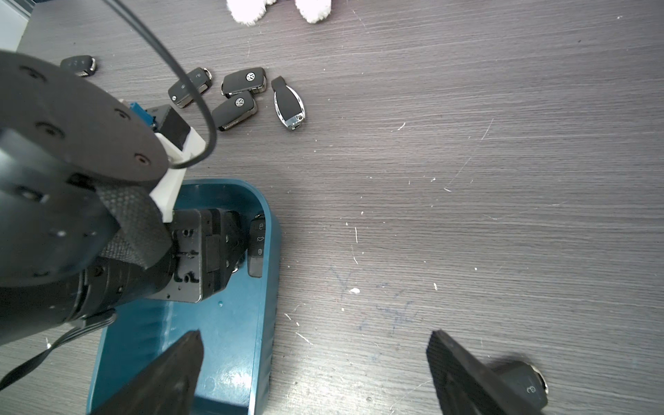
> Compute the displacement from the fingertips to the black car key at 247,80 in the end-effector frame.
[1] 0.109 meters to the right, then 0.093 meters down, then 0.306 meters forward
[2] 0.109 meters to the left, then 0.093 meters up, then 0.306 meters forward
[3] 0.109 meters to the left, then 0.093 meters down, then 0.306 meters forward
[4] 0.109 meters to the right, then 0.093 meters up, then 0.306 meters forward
2
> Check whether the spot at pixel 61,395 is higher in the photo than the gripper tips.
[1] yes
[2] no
2
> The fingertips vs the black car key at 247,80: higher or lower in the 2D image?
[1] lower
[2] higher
1
